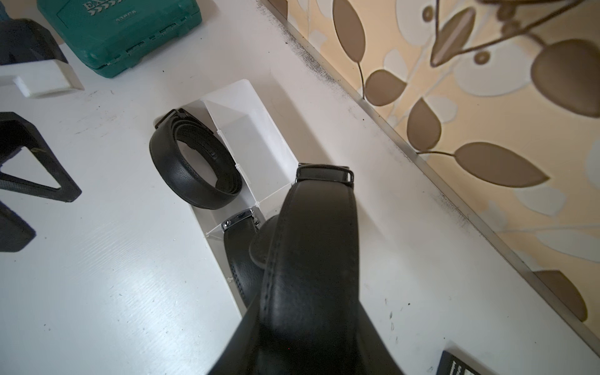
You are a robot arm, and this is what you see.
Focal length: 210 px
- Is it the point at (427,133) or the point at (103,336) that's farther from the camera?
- the point at (427,133)
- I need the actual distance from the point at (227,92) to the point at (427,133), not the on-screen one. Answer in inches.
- 14.3 in
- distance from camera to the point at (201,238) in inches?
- 13.7 in
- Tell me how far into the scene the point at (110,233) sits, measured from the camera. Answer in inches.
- 13.4 in
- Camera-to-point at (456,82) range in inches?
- 12.0 in
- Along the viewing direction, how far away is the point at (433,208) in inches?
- 15.5 in
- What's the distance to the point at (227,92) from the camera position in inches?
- 14.0 in
